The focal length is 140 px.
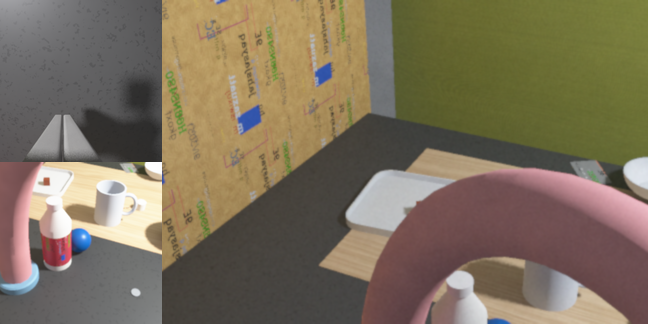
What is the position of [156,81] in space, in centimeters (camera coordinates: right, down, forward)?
(12.0, 0.1, 20.4)

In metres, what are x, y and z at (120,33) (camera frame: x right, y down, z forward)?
(0.050, -0.059, 0.168)

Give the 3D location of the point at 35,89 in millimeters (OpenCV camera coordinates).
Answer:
(-62, 11, 187)

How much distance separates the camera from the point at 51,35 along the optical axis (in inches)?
6.30

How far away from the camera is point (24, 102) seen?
194mm

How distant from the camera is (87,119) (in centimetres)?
21.8

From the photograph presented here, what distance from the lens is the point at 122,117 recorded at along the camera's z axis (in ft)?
0.741

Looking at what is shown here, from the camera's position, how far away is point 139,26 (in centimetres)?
16.6

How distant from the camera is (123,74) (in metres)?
0.192

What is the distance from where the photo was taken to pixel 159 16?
0.162 m

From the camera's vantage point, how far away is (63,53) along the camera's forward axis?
17.1cm

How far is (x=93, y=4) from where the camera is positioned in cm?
15.0
